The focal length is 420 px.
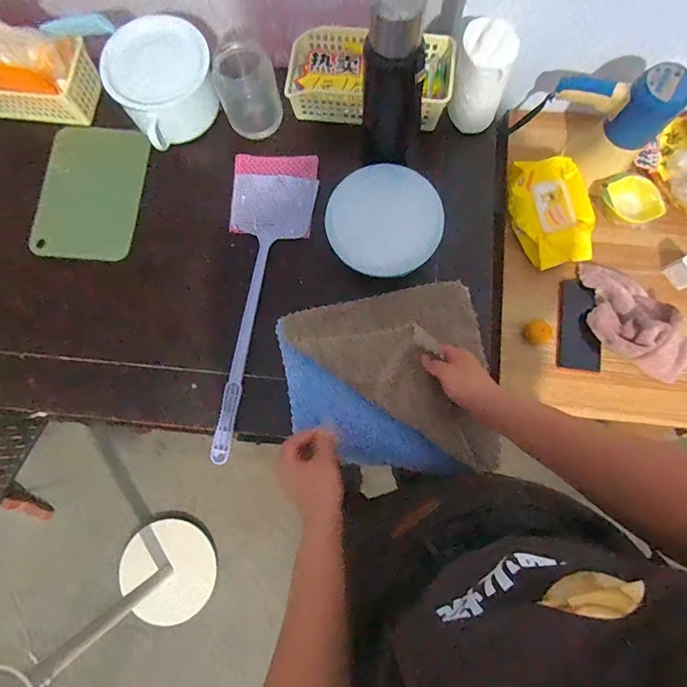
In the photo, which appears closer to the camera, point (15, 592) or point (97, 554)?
point (15, 592)

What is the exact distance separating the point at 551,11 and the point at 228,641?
6.319 ft

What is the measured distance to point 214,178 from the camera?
0.765m

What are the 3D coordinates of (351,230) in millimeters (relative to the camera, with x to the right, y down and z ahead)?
(13, -176, 654)

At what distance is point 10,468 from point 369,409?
139.3cm

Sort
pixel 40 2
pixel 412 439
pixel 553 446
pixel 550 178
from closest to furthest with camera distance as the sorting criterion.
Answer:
1. pixel 553 446
2. pixel 412 439
3. pixel 550 178
4. pixel 40 2

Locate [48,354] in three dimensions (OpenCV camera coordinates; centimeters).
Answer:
(-51.0, 1.9, 72.3)

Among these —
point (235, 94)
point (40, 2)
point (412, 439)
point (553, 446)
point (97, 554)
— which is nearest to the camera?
point (553, 446)

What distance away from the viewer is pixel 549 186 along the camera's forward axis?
0.774 meters

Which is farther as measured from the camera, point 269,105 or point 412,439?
point 269,105

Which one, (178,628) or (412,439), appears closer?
(412,439)

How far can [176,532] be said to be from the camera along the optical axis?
143.1cm

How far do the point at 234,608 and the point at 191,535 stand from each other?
0.909ft

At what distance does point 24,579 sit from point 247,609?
71.2 centimetres

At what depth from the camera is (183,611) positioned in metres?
1.363

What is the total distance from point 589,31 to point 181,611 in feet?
6.460

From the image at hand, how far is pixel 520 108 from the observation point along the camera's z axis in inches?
33.62

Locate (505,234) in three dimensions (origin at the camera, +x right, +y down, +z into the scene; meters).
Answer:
(0.301, -0.202, 0.778)

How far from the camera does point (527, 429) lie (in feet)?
1.622

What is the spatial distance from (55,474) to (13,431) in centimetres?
22.6

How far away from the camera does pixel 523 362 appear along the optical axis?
0.739m

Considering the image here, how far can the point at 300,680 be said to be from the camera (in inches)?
15.59

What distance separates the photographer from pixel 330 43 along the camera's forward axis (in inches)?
28.19
